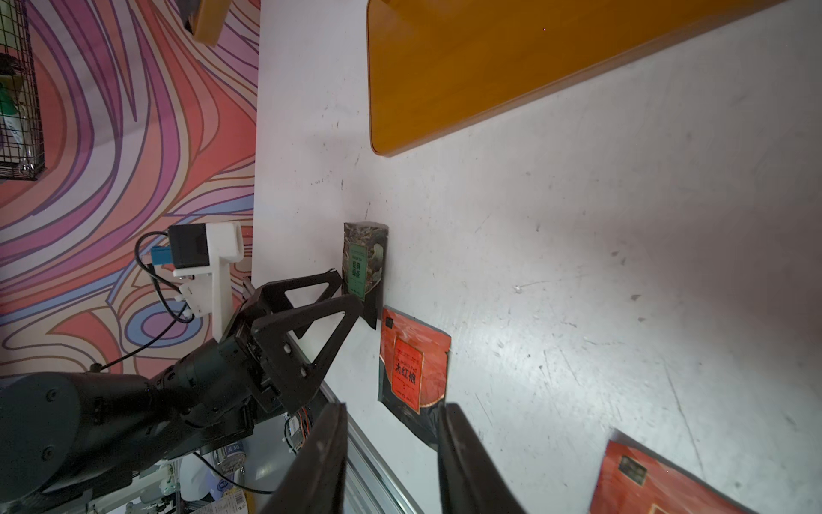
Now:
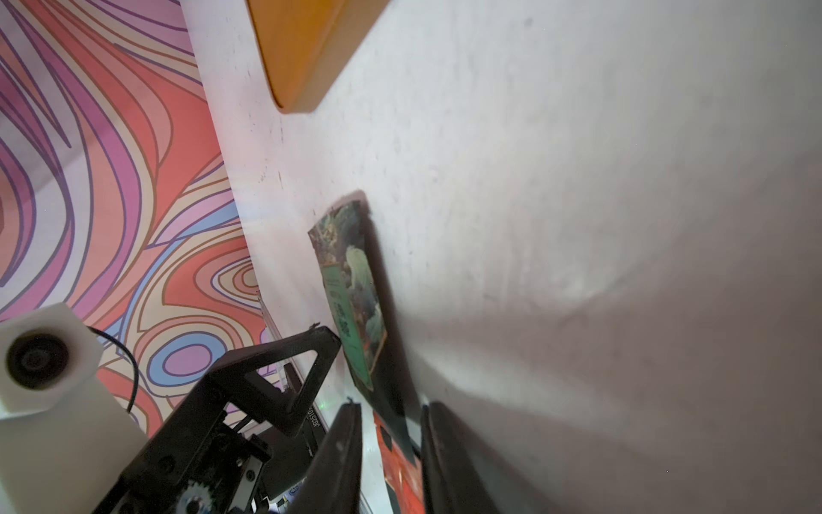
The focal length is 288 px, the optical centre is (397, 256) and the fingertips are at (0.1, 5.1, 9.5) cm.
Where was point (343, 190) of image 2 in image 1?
[391, 210]
